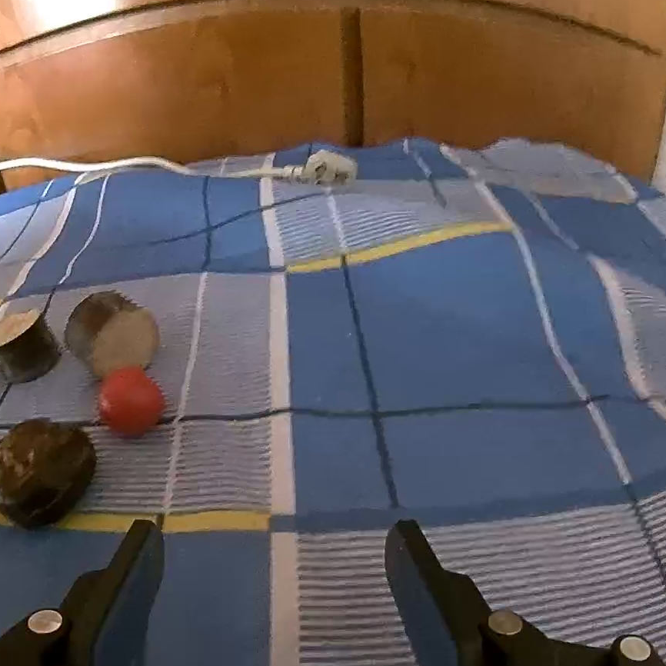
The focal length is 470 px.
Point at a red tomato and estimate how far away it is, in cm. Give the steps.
Position in the image: (131, 401)
Edges: (105, 377), (152, 426)
Span in pixels = √((152 − 105)² + (426 − 377)²) = 68 px
Actual span ≈ 2.6 cm
Depth = focal length × actual span / span in pixels = 470 × 2.6 / 68 = 18.0 cm
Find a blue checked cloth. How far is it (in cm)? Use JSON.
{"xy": [512, 349], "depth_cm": 19.8}
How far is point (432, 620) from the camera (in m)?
0.08
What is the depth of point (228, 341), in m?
0.21
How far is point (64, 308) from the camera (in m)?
0.25
